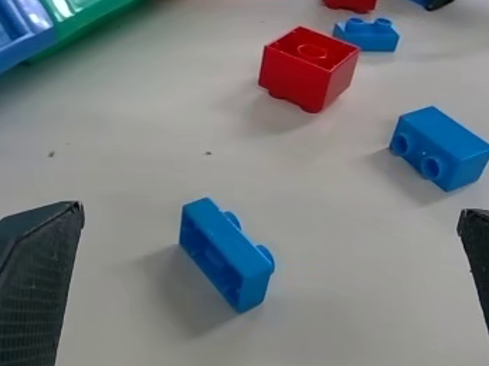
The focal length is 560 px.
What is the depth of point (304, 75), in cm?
23.3
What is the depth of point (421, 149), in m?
0.214
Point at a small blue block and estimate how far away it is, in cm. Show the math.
Location: (373, 37)
Opposite edges: (333, 33), (398, 36)
Size in the image = sqrt((398 - 333)**2 + (36 - 33)**2) = 65 px
Real size ~ 3.4 cm
Distance = focal length * real size / size in the image = 560 * 3.4 / 65 = 29.3 cm
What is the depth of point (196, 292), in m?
0.159
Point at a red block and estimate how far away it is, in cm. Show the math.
Location: (308, 65)
Opposite edges: (263, 52), (349, 85)
Size in the image = sqrt((349 - 263)**2 + (85 - 52)**2) = 92 px
Real size ~ 4.1 cm
Distance = focal length * real size / size in the image = 560 * 4.1 / 92 = 25.0 cm
